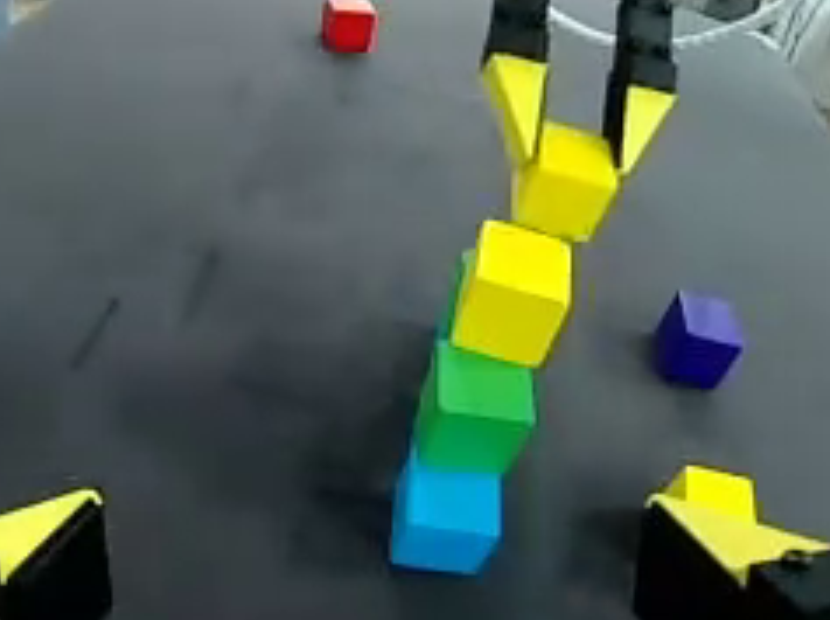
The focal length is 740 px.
Estimate the yellow cube seen at [513, 310]'s real width, not how big it looks in the image.
1.2 in.
Work out whether the green cube seen at [481, 411] or the purple cube seen at [698, 341] is the more distant one.
The purple cube.
What's the length of the vector from the green cube seen at [481, 411] to the yellow cube seen at [513, 310]?
1.3 in.
